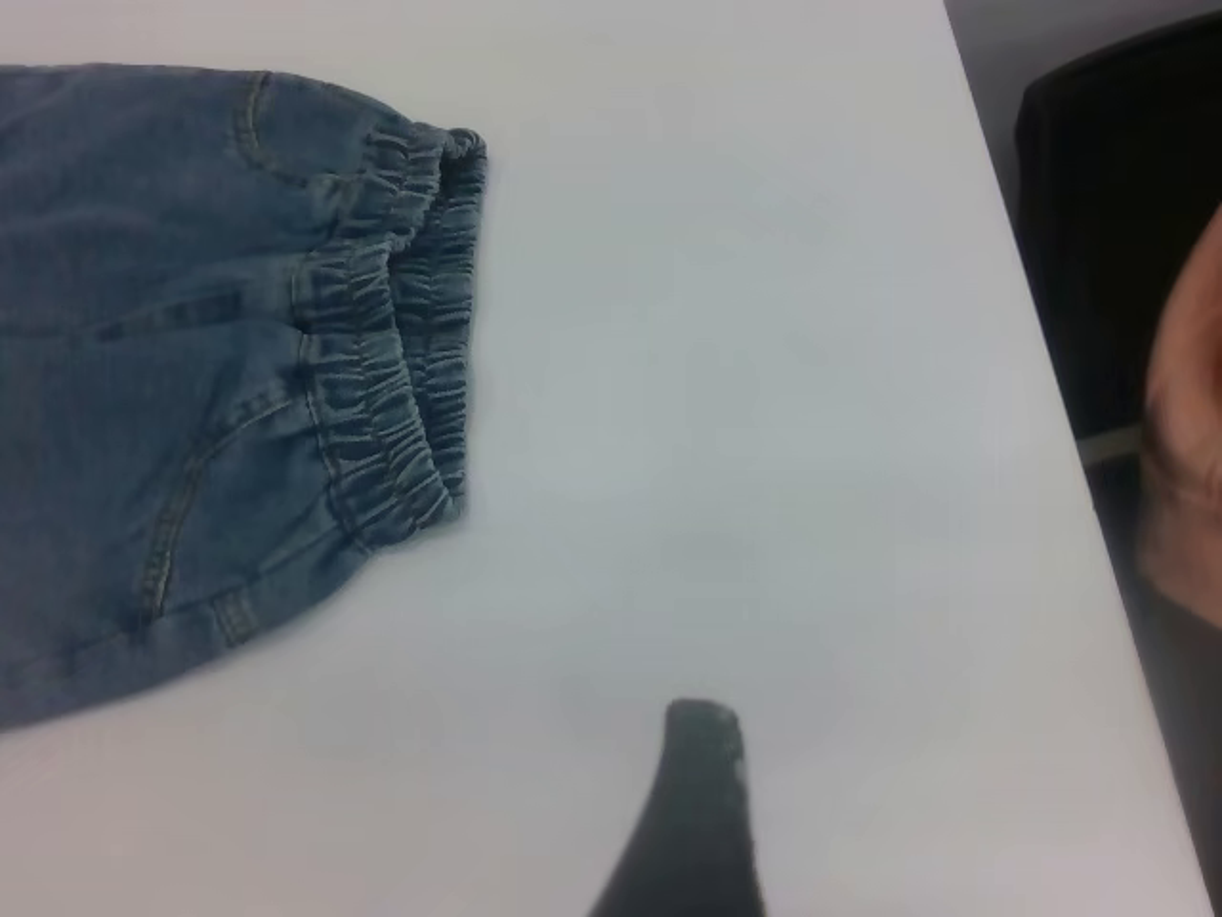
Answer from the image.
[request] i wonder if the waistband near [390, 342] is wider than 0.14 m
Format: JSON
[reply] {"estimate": false}
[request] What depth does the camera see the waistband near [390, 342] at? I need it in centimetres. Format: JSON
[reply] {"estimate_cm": 49.7}
